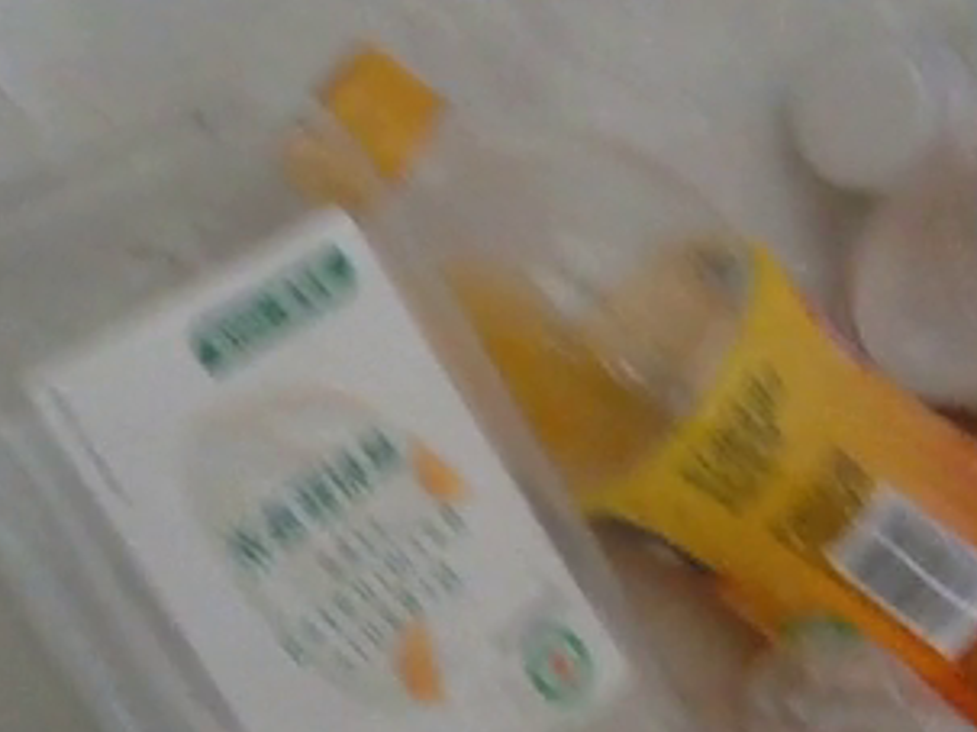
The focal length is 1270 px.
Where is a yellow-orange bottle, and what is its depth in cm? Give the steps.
Position in the image: (672, 372)
Edge pixels: (622, 520), (810, 312)
Span in the image = sqrt((810 - 622)^2 + (520 - 312)^2) = 280 px
Actual span ≈ 5.1 cm
Distance from the camera = focal length * actual span / span in the image = 1270 * 5.1 / 280 = 23.1 cm
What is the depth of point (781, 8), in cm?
36.2
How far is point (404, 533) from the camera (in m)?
0.186
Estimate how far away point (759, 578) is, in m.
0.238
